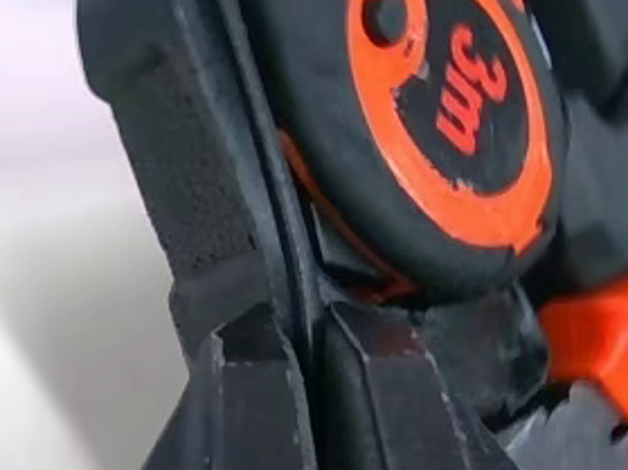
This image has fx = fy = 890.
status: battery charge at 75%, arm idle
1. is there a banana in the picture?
no, there isn't
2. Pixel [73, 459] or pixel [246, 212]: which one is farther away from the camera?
pixel [73, 459]
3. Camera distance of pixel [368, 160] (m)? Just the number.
0.107
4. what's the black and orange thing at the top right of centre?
a tape measure
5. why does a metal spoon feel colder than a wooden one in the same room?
metal conducts heat away from your hand faster than wood does.
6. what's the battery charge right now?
the battery charge is at 75%.
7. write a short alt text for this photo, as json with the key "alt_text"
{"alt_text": "close-up of dark gripper jaws next to a round-edged black and orange object"}
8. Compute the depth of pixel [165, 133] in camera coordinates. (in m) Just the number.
0.103
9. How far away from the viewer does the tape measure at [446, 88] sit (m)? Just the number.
0.122
